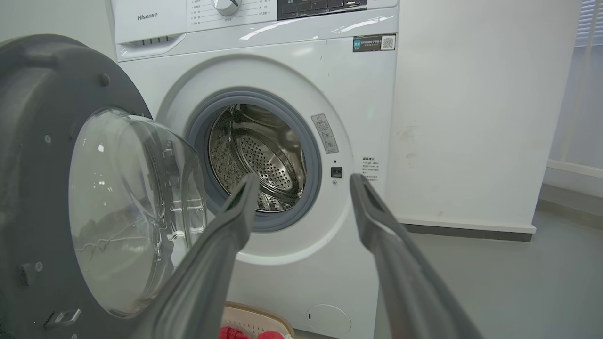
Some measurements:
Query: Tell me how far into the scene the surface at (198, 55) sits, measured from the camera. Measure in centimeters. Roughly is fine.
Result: about 46 cm
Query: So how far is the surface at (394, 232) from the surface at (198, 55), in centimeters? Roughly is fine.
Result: about 52 cm
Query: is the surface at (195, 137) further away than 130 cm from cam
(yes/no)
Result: no
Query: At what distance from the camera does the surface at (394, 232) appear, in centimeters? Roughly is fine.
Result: about 7 cm
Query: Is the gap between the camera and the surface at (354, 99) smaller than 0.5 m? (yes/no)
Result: yes
